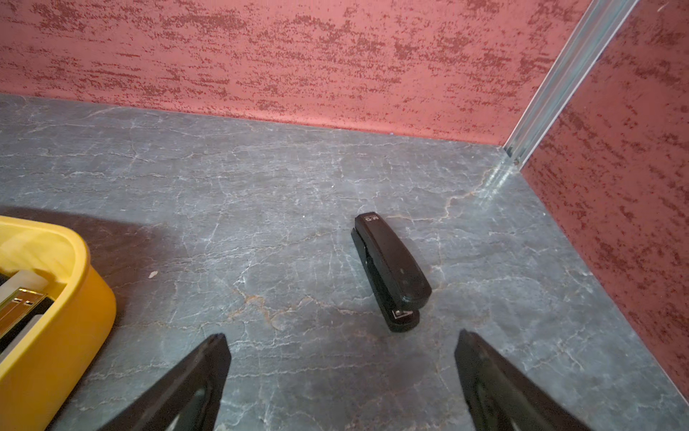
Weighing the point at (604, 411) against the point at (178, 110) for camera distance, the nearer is the point at (604, 411).
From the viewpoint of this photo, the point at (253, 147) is 36.4 cm away.
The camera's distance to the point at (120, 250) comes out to 23.4 cm.
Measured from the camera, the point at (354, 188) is 32.5 cm away.
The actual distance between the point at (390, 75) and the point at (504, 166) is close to 23.1 cm.
